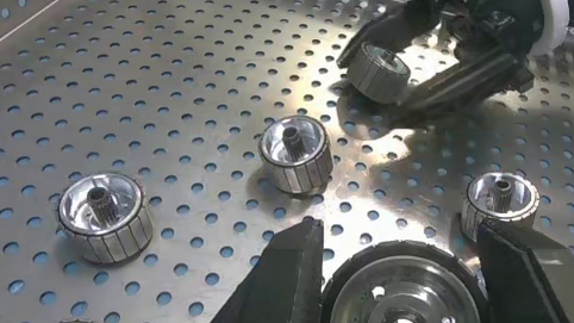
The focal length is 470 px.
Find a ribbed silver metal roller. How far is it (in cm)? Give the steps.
Pixel: (103, 212)
Opposite edges: (93, 174), (115, 262)
Span in the image = sqrt((115 - 93)^2 + (262 - 174)^2) = 91 px
Actual span: about 4.0 cm
Distance from the camera = focal length * actual span / span in the image = 470 * 4.0 / 91 = 20.7 cm
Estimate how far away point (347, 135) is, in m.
0.271
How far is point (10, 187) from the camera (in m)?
0.226
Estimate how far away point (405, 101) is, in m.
0.276
